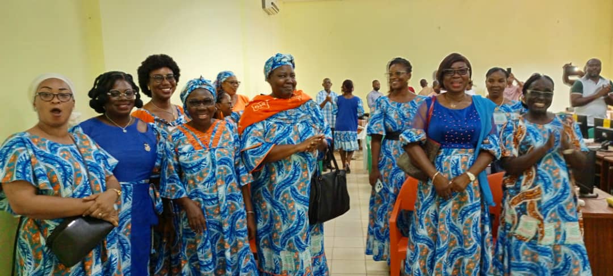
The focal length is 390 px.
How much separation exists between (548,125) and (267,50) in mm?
6888

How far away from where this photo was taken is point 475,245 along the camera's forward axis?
2037mm

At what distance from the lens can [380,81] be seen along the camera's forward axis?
10188 mm

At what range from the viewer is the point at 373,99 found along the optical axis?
9000 millimetres

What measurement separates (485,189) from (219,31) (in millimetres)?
4075

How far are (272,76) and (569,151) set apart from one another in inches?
65.6

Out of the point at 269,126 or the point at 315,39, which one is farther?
the point at 315,39

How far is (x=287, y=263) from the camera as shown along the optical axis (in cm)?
230

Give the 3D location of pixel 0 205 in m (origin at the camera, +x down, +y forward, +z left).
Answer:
(0.27, 1.57, 1.22)

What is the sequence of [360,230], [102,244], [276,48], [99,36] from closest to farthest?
[102,244] < [99,36] < [360,230] < [276,48]

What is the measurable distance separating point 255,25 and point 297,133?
534 centimetres

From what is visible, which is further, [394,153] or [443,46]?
[443,46]

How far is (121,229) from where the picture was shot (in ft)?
6.22

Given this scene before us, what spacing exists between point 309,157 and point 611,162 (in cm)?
302

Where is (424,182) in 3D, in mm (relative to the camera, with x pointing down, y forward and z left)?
(244, 2150, -649)

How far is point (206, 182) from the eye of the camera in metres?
2.06

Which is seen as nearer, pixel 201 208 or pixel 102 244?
pixel 102 244

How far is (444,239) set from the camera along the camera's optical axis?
2.06m

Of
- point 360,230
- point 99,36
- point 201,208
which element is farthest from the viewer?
point 360,230

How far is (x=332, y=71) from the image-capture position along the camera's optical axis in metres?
10.3

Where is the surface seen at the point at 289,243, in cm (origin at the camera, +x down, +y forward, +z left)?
(61, 227, 10)

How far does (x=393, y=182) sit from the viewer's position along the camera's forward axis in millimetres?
2902

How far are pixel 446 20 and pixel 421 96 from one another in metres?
7.73
